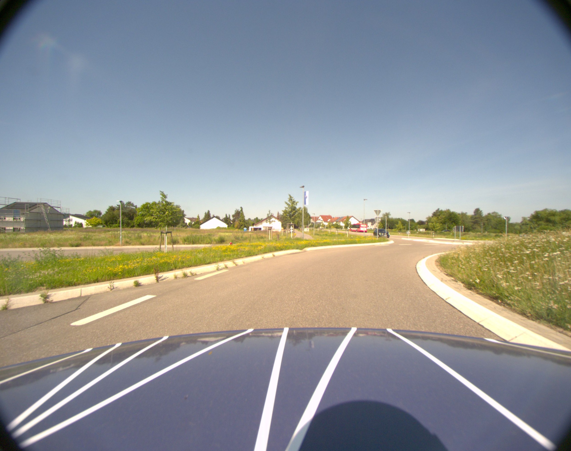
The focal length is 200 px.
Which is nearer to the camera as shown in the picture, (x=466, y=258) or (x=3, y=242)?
(x=466, y=258)

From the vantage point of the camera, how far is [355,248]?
16.2 meters

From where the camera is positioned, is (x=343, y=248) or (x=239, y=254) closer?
(x=239, y=254)

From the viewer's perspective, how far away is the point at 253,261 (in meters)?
9.45

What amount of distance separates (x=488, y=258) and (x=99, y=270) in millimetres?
13363

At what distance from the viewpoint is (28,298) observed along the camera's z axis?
4.47 metres

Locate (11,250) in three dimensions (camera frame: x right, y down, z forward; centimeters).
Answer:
(-2689, 221, 1961)

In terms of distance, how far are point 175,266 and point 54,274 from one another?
10.1 ft

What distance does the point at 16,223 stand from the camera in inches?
2070

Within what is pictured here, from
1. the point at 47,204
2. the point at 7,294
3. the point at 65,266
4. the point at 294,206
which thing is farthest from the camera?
the point at 47,204

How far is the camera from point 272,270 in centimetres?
812

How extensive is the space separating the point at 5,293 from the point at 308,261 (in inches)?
359

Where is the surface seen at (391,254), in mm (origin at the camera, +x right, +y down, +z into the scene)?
(6460, 1656, 12406)

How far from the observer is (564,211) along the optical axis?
70221 millimetres

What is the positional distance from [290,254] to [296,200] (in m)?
8.39

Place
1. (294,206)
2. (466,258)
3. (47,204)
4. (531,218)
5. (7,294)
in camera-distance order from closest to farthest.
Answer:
1. (7,294)
2. (466,258)
3. (294,206)
4. (47,204)
5. (531,218)

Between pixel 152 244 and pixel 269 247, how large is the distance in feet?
59.3

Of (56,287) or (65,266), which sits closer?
(56,287)

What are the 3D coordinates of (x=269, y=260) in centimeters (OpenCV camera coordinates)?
(-89, 170, 1037)

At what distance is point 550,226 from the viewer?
72.2 m

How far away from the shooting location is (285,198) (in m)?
18.6

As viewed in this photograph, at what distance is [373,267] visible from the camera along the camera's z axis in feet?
27.0

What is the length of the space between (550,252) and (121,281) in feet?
38.4
